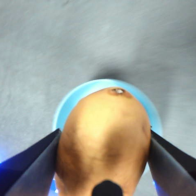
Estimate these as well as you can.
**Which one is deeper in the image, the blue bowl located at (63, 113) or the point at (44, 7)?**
The point at (44, 7).

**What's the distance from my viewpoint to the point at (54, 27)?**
269 mm.

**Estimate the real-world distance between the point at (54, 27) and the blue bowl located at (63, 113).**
132 mm.

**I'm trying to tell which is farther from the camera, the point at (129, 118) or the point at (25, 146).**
The point at (25, 146).

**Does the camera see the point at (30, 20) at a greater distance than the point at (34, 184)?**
Yes.

